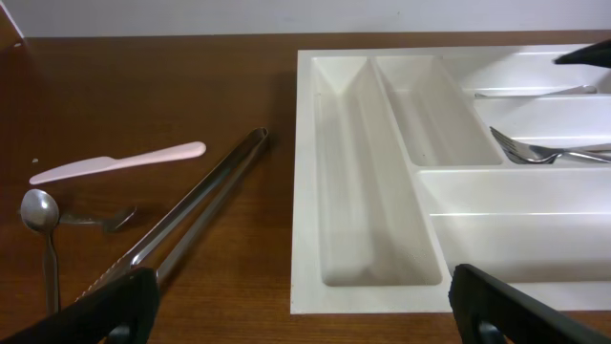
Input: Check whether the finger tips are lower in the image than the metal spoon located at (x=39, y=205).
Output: yes
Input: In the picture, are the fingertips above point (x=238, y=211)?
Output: no
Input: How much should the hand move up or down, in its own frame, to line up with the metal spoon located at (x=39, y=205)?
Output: 7.1 centimeters down
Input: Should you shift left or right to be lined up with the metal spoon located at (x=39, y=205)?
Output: left
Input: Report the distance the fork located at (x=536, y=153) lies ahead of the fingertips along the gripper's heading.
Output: 23.1 centimeters
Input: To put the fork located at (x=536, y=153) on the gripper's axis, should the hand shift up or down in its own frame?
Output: down
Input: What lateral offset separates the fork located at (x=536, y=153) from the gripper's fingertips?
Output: 24.3 centimeters to the right
